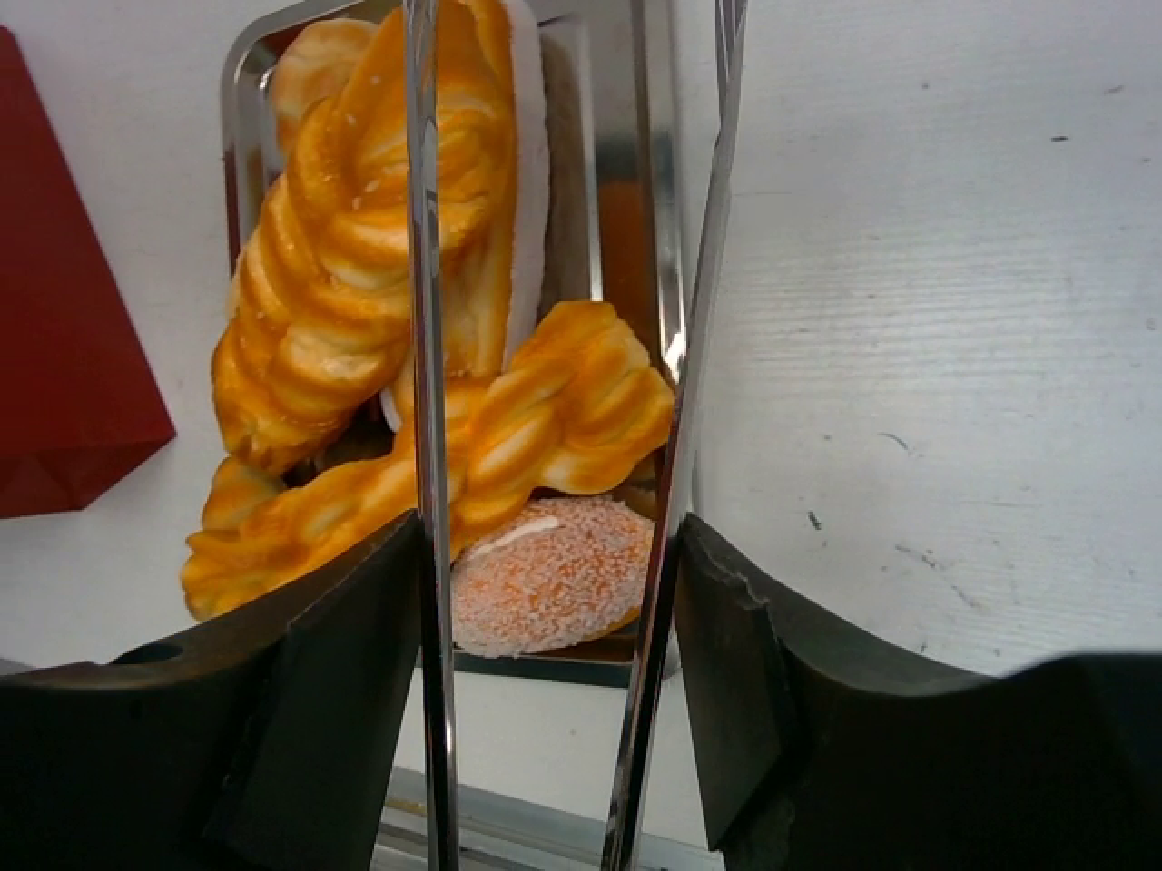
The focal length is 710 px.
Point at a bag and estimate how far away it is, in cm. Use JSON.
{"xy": [55, 362], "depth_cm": 39.7}
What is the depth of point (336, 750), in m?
0.092
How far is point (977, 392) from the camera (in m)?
0.267
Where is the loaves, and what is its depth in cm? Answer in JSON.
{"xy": [345, 291], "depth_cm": 26.0}
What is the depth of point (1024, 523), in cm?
26.3
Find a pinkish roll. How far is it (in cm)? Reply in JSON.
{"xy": [556, 572], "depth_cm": 28.4}
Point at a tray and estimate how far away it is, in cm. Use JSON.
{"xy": [618, 182], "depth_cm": 31.8}
